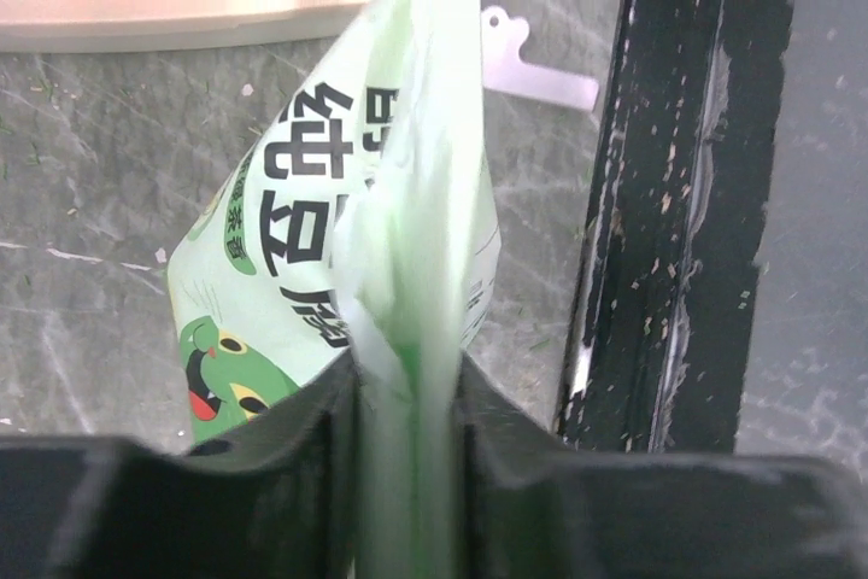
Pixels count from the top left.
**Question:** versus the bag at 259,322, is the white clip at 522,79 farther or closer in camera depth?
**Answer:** farther

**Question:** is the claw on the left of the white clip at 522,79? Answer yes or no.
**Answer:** yes

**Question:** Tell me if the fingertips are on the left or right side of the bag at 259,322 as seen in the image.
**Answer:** right

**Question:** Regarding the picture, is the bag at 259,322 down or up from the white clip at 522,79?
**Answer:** down

